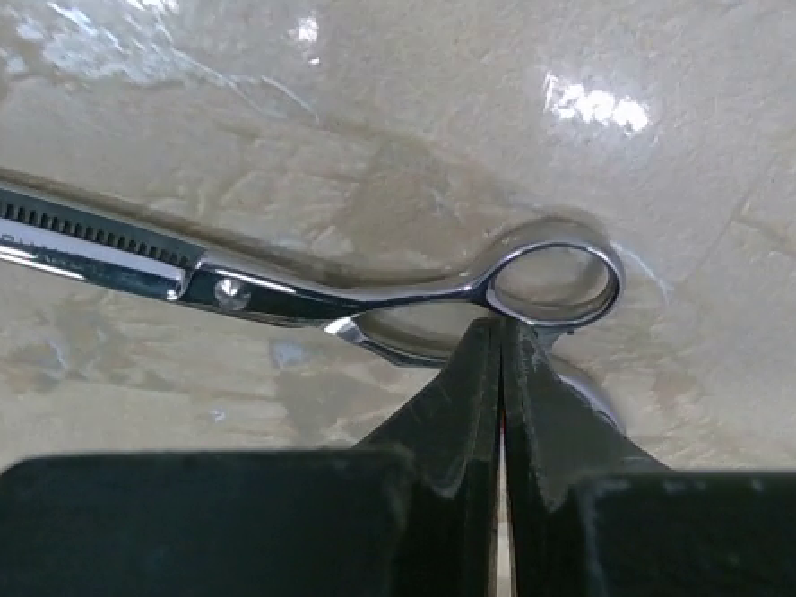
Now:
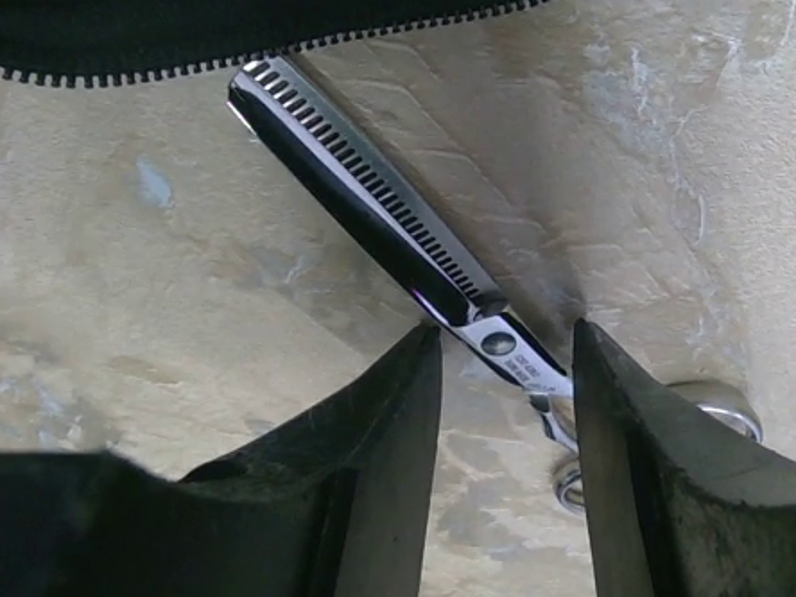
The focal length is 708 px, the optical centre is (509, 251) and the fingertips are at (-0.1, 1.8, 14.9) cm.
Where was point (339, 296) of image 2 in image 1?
[112, 356]
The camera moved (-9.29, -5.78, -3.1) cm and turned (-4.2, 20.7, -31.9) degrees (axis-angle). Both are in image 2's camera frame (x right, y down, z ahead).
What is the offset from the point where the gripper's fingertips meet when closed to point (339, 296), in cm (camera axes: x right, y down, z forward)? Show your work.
In image 1: (112, 356)
Lens distortion: small
Without the rotation = (112, 356) rotated by (4.2, -20.7, 31.9) degrees = (-300, -60)
Disparity in x = -300 - 339 = -639 px
Pixels from centre = -300 - 509 = -809 px
Depth = (focal length * move right - pixels from centre * move ahead) / disparity = (708 * (-9.29) - (-809) * (-3.1)) / (-639) = (-6577.32 - 2507.9) / (-639) = -9085.22 / (-639) = 14.2 cm
Right of the camera = (x - centre x) * depth / focal length = (339 - 509) * 14.2 / 708 = -3.4 cm
Down from the camera = (y - centre y) * depth / focal length = (296 - 251) * 14.2 / 708 = 0.9 cm
From the fingertips = (right, down, depth) - fingertips = (-3.4, 0.9, 14.2) - (-0.1, 1.8, 14.9) = (-3.3, -0.9, -0.7) cm
Between the fingers? maybe
